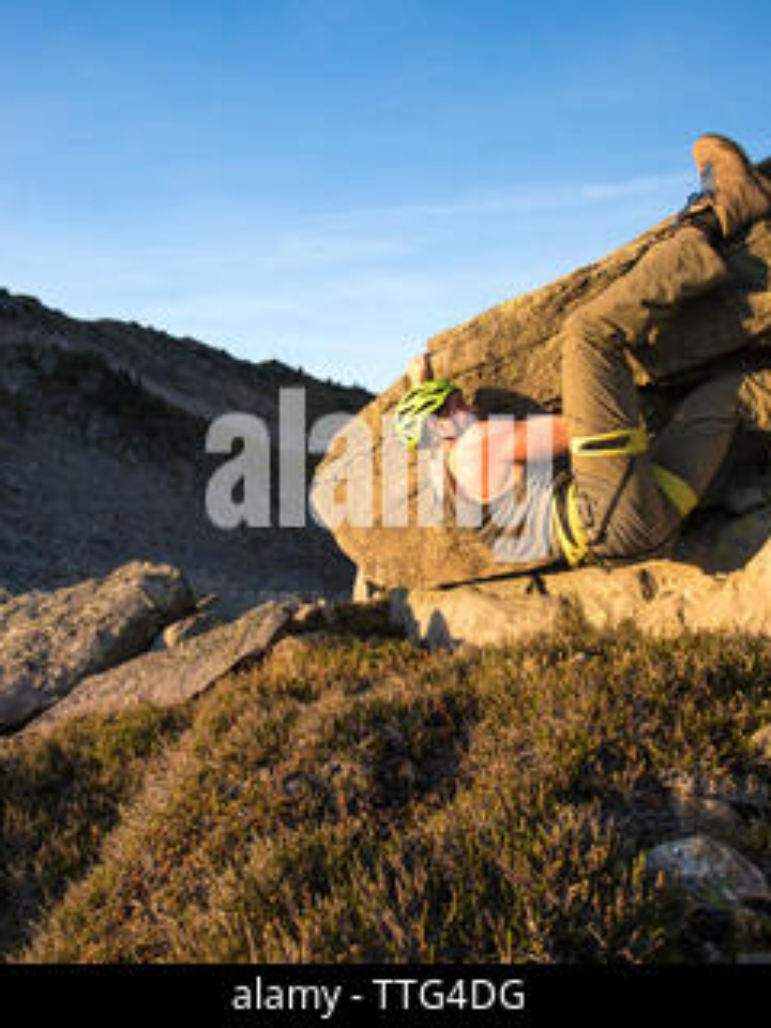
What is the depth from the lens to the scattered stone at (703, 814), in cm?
303.5
